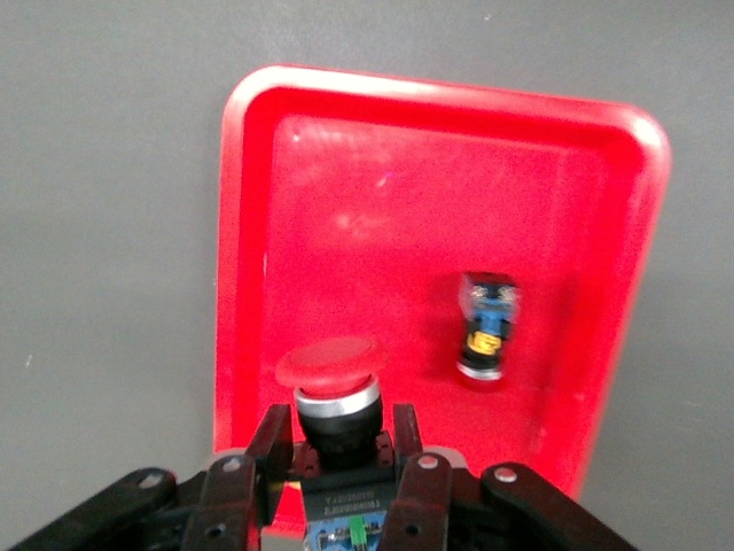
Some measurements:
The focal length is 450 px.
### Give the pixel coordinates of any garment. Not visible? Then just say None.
None

### Give the pixel coordinates of a red-capped button. Not visible? Then just say None.
(332, 385)

### Please tell me the depth of pixel (504, 163) as seen from the camera.
28.8 centimetres

